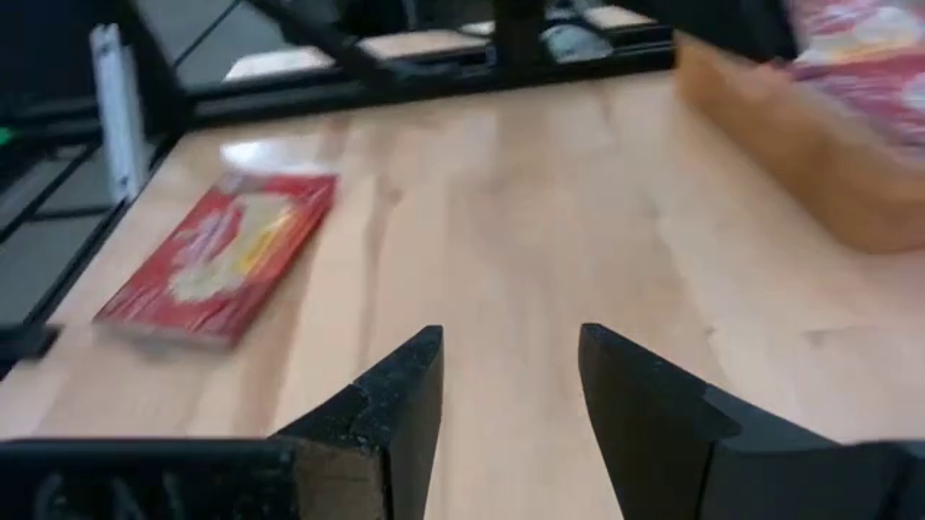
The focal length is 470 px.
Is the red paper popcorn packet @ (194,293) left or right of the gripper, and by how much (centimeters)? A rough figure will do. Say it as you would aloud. Left by eighteen centimetres.
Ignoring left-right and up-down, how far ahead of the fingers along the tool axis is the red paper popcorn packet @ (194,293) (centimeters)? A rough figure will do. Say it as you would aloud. Seventeen centimetres.
